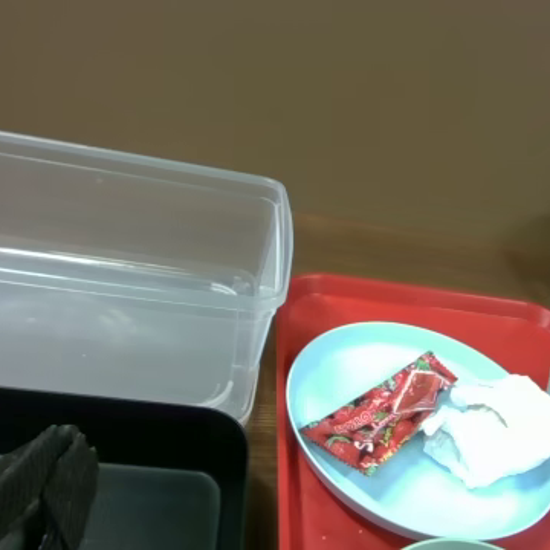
left or right to line up w/ the white tissue? Reply in plain English.
Answer: In the photo, the white tissue is found to the right of the gripper.
The white tissue: how far in front of the fingers, along the direction the hand points? No need to be exact. Reply in plain English.
Answer: Depth-wise, along the approach, the white tissue lies in front of the fingers by 164 millimeters.
